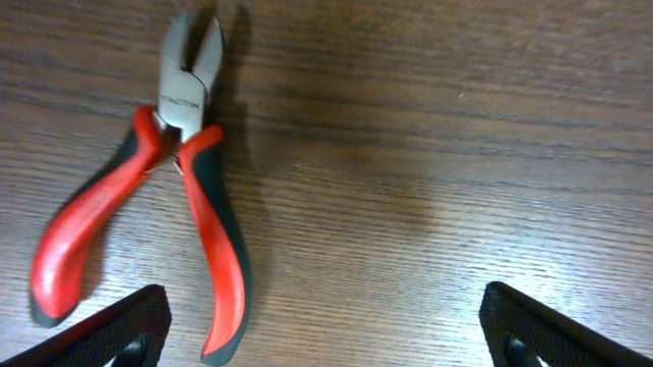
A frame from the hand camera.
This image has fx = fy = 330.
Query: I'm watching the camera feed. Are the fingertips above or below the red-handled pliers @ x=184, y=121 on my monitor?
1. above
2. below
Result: 2. below
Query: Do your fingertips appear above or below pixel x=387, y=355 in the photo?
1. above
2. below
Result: 1. above
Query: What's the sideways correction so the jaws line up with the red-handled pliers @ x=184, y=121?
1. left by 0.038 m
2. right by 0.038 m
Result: 1. left by 0.038 m
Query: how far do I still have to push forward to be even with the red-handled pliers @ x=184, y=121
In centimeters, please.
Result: 1.6 cm
